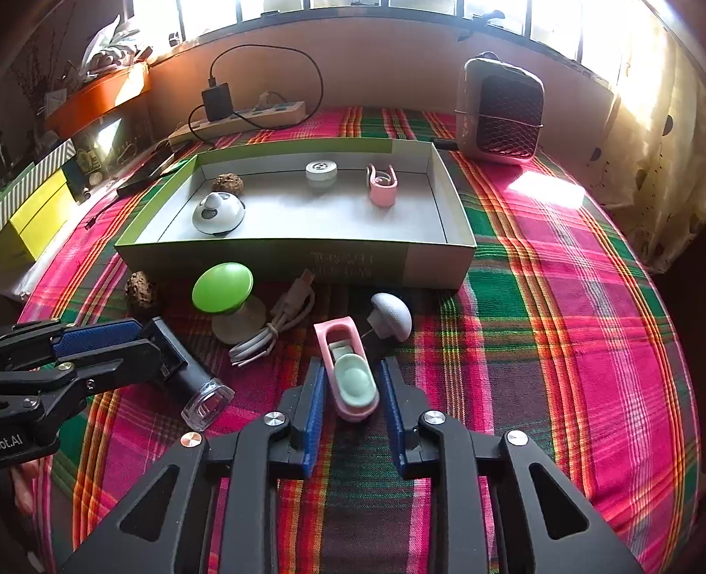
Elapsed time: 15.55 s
Input: Determine whether the small heater seen at (x=502, y=112) is located at a distance greater than 100 mm from the camera.
Output: Yes
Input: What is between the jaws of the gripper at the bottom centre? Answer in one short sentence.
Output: A pink object with a pale green oval part is between the jaws.
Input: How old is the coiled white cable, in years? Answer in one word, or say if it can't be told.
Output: Unknown
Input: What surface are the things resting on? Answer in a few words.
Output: A table with a plaid cloth
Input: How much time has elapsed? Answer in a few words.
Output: 15.55 s
